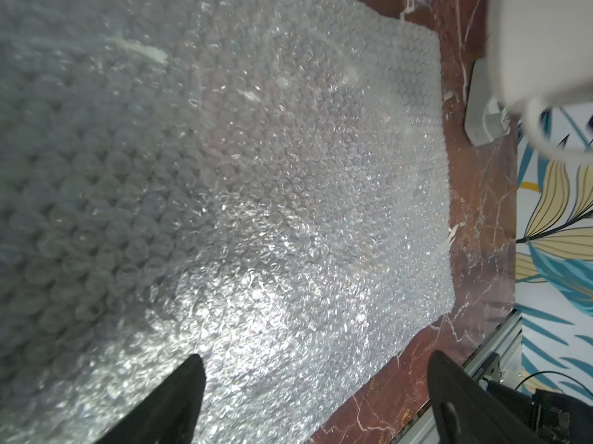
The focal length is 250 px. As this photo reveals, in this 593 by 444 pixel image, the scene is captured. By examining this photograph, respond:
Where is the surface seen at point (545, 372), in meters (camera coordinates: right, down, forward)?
(0.587, 0.334, 0.541)

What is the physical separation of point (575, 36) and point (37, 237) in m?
0.236

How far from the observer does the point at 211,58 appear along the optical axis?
14.1 cm

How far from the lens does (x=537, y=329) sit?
0.547 meters

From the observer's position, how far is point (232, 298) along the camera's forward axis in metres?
0.150

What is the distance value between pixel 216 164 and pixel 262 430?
16.0 cm

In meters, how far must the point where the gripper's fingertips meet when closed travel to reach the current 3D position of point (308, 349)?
0.097

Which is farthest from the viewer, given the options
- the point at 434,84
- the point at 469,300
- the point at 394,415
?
the point at 469,300

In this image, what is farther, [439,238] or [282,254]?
[439,238]

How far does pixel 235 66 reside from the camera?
14.9 cm

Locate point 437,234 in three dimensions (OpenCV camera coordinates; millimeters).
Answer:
(180, 15, 302)

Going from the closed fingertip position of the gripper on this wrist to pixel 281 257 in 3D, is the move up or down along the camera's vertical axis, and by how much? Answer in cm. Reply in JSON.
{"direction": "up", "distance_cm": 2.8}

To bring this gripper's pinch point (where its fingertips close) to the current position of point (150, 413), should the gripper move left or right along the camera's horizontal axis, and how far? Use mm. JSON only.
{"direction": "left", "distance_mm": 46}

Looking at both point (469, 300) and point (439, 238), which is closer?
point (439, 238)

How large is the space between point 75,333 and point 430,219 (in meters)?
0.315

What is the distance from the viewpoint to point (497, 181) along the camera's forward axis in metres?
0.440

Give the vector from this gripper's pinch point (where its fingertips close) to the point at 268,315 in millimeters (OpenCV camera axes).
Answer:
(-25, 7, 69)

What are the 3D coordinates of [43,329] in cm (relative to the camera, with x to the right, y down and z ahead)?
(-9.9, 4.0, 10.7)

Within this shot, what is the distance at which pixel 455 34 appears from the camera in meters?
0.319

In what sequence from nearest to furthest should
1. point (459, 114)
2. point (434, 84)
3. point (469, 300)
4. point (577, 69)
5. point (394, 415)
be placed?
1. point (577, 69)
2. point (394, 415)
3. point (434, 84)
4. point (459, 114)
5. point (469, 300)

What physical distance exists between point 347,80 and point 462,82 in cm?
24.9

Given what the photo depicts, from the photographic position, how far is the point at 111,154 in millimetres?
118

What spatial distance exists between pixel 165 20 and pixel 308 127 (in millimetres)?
96

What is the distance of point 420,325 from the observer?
0.281 metres

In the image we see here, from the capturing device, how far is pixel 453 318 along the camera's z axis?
1.105 feet

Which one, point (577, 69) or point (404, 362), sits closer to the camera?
point (577, 69)

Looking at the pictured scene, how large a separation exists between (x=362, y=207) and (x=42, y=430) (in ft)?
0.701
